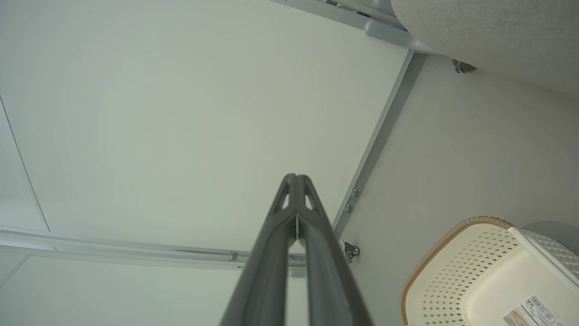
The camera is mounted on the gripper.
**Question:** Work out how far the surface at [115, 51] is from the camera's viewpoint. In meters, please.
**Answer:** 0.530 m

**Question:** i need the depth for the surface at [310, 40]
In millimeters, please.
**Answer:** 586 mm

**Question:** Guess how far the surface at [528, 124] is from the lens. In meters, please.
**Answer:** 0.386 m

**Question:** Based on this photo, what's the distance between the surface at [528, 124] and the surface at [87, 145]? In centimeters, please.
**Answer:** 107.0 cm

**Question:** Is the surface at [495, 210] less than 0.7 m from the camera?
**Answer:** yes

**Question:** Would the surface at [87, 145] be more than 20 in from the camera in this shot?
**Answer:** yes

